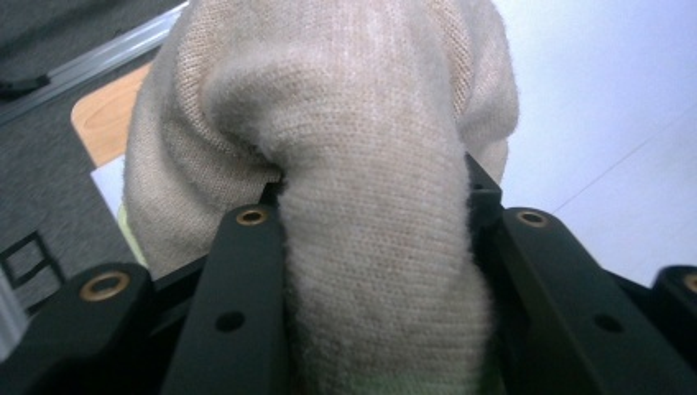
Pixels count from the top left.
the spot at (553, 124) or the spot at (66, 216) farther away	the spot at (66, 216)
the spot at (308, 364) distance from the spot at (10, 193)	140 cm
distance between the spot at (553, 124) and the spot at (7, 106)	149 cm
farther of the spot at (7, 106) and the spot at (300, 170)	the spot at (7, 106)
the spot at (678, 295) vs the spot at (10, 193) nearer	the spot at (678, 295)
